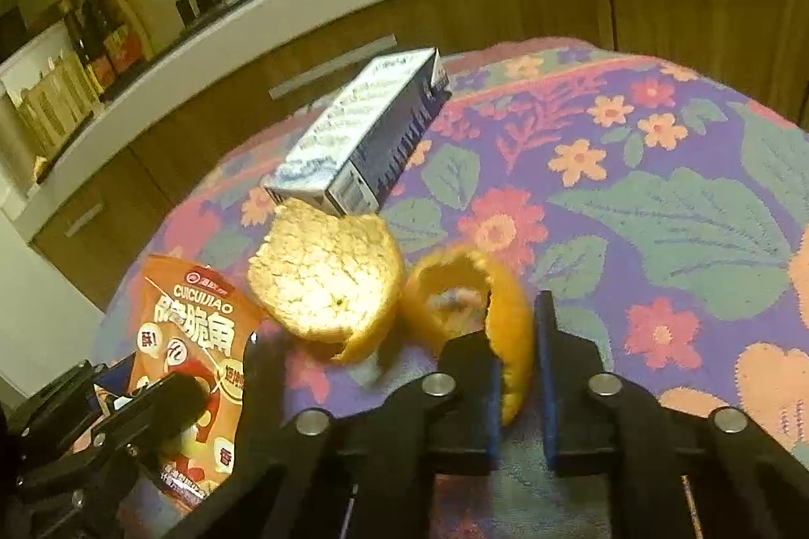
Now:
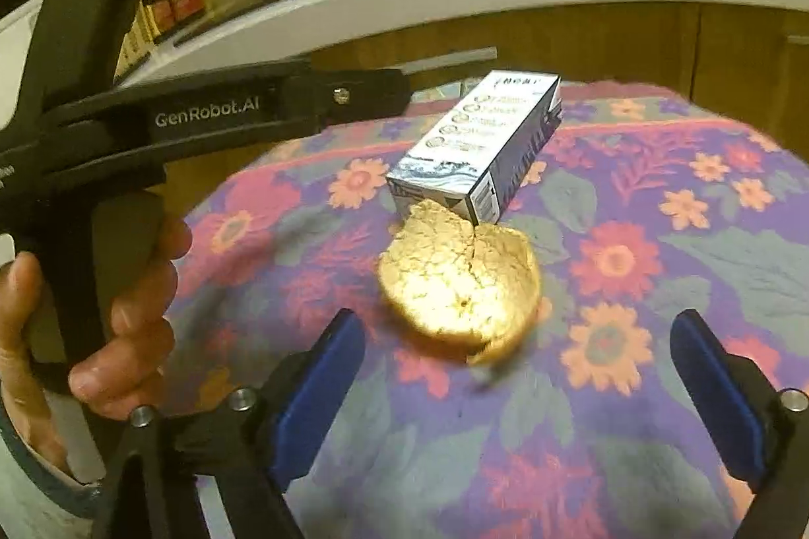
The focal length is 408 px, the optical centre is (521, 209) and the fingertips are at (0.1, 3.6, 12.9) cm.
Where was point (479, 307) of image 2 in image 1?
[355, 304]
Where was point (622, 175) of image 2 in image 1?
[509, 137]
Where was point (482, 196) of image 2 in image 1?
[346, 187]
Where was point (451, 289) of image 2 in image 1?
[326, 290]
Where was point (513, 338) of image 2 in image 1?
[375, 330]
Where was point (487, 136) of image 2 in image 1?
[355, 125]
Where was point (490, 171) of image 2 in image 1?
[352, 161]
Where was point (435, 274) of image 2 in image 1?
[309, 276]
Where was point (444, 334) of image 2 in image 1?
[315, 335]
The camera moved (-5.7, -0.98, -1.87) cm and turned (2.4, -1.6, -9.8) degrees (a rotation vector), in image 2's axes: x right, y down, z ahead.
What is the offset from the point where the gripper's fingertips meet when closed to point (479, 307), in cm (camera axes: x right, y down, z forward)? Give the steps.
Same point in image 1: (355, 304)
Lens distortion: too large to triangulate
Depth ≈ 16.1 cm
Right of the camera = (x − centre x) × depth / focal length = (479 − 521) × 16.1 / 408 = -1.7 cm
Down from the camera = (y − centre y) × depth / focal length = (307 − 209) × 16.1 / 408 = 3.9 cm
Offset = (right, down, depth) − fingertips = (-1.7, 3.9, 16.1) − (0.1, 3.6, 12.9) = (-1.8, 0.3, 3.2) cm
If I closed now, would that point be between the fingertips? no
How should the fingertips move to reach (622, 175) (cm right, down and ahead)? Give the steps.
Same point in image 1: (509, 137)
Lens distortion: small
With the camera's turn undone = (509, 137) rotated by (-2.4, 1.6, 9.8) degrees = (531, 154)
Parallax in x = 531 − 622 = -91 px
Pixels from centre = 531 − 521 = 10 px
Depth = (focal length × move right − pixels from centre × move ahead) / parallax = (408 × (-5.7) − 10 × (-1.87)) / (-91) = (-2325.6 − (-18.7)) / (-91) = -2306.9 / (-91) = 25.4 cm
Right of the camera ≈ 6.5 cm
Down from the camera ≈ -2.2 cm
Offset = (right, down, depth) − fingertips = (6.5, -2.2, 25.4) − (0.1, 3.6, 12.9) = (6.4, -5.8, 12.5) cm
If I closed now, would that point be between the fingertips? no
